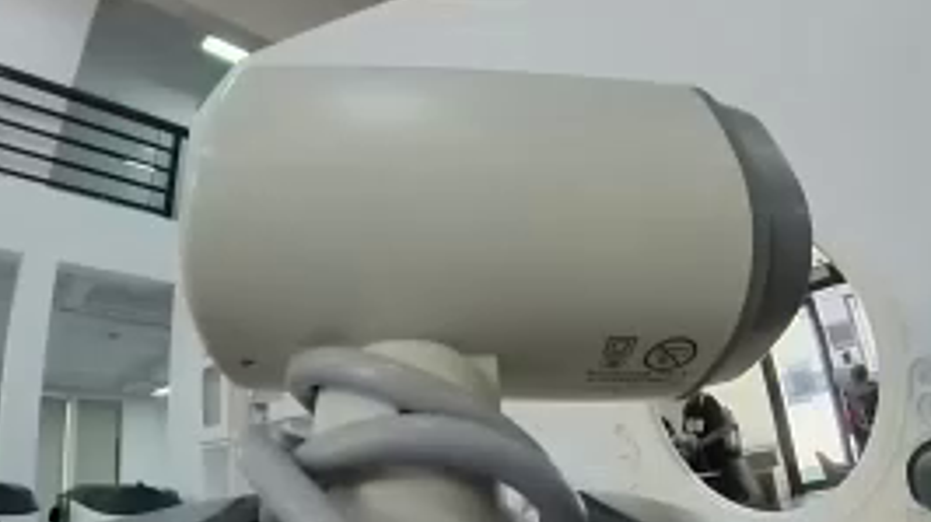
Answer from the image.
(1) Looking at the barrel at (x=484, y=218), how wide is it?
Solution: 5.2 centimetres
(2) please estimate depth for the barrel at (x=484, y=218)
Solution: 7.8 centimetres
